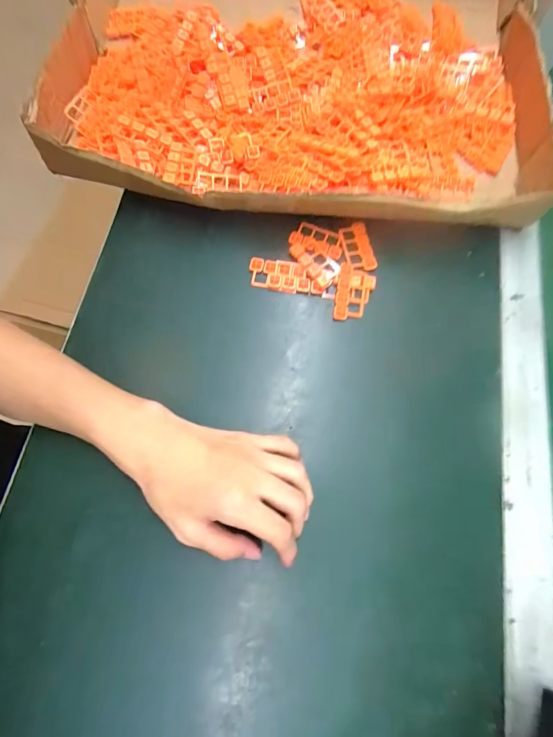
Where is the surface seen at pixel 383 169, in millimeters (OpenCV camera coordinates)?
(112, -209, 377)

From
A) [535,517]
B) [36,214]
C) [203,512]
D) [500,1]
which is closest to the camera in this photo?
[203,512]

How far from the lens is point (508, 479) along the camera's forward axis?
318 millimetres

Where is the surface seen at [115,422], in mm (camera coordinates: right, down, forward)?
(-118, 39, 277)

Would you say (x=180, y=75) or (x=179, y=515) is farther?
(x=180, y=75)

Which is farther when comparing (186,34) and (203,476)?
(186,34)

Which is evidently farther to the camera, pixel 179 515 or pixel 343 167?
pixel 343 167

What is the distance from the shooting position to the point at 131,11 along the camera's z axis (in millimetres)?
432

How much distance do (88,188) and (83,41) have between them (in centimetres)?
147.8

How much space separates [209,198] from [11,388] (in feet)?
0.737

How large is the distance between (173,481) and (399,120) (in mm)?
419

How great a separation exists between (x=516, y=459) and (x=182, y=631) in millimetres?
409

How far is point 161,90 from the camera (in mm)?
386

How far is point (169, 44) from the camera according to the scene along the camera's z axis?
15.91 inches

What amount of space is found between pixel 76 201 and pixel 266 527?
6.397 feet

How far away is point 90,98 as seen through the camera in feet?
1.235

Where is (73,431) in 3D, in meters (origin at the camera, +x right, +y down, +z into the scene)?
(-0.157, 0.048, 0.294)

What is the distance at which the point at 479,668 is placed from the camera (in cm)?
29.2

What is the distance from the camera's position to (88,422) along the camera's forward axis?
27.8 cm

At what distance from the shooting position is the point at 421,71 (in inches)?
15.99

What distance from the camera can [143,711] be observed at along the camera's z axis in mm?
413

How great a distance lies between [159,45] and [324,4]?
0.215 m

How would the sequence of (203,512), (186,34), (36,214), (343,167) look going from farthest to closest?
(36,214)
(186,34)
(343,167)
(203,512)
